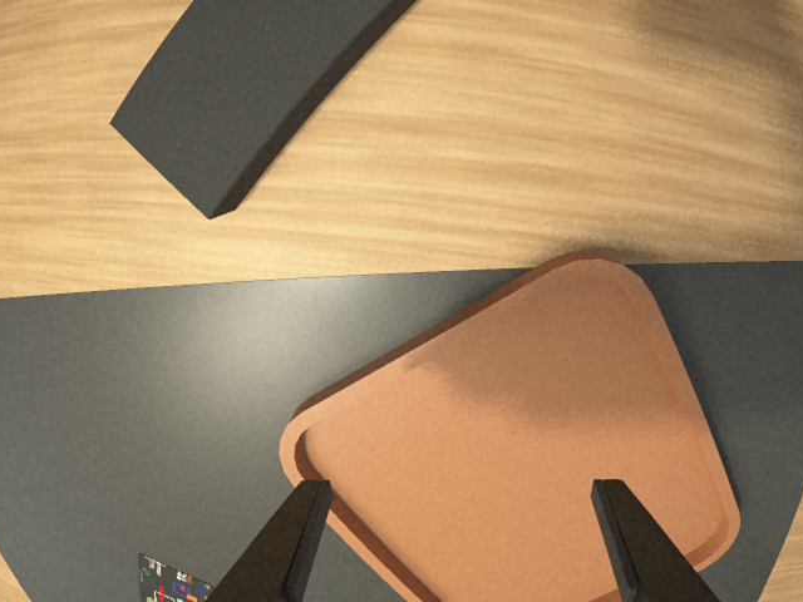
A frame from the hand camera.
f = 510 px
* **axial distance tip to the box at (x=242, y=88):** 6.1 cm
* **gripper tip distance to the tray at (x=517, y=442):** 9.3 cm
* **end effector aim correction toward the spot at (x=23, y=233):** left 21.9 cm, up 6.0 cm
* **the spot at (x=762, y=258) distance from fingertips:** 16.5 cm
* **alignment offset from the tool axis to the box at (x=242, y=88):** left 7.4 cm, up 10.8 cm
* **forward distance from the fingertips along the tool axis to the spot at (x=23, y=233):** 8.4 cm
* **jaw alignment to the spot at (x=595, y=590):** right 7.7 cm, down 14.8 cm
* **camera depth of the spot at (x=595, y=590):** 25.3 cm
